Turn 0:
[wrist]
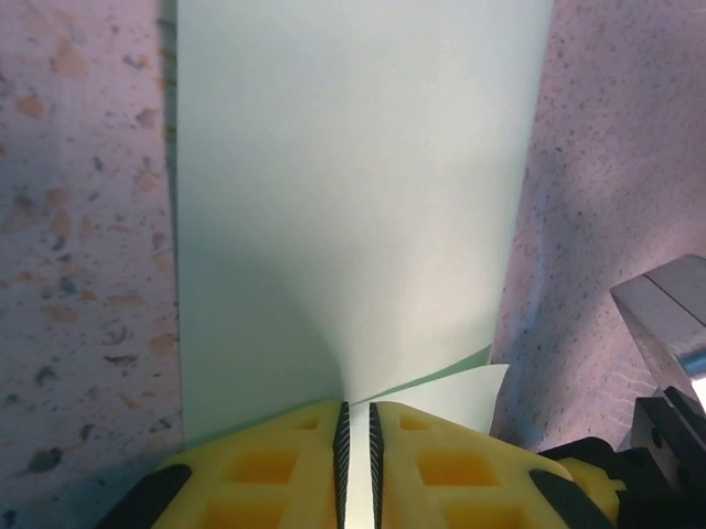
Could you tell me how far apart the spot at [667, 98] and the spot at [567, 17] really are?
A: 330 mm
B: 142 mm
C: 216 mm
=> B
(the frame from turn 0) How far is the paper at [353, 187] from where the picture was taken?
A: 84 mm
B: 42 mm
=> A
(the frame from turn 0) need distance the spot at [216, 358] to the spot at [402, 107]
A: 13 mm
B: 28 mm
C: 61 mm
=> C
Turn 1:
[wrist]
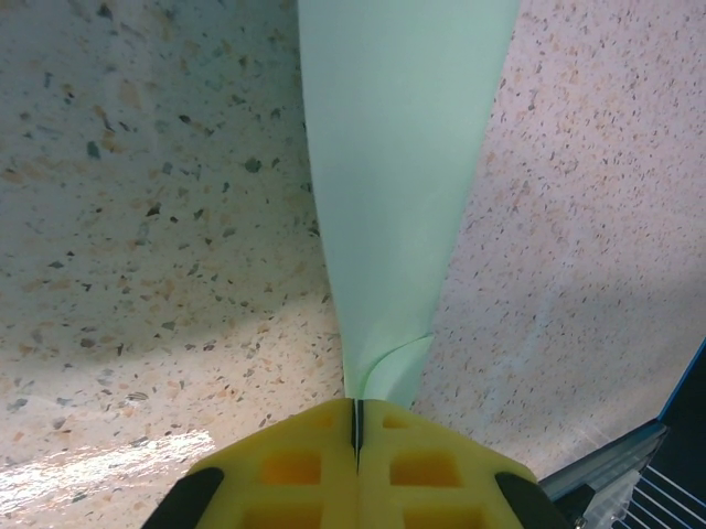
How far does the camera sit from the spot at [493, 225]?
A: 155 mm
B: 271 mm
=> A
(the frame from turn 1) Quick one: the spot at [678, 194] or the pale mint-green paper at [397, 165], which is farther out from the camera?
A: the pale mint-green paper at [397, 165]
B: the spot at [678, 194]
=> B
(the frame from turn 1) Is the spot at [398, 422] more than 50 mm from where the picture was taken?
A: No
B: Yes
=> B
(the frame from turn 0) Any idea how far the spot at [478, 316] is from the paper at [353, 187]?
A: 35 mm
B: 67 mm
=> B
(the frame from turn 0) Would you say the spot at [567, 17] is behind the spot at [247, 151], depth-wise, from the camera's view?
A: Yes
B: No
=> A
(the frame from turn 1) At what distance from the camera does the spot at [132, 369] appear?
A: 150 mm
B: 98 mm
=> B
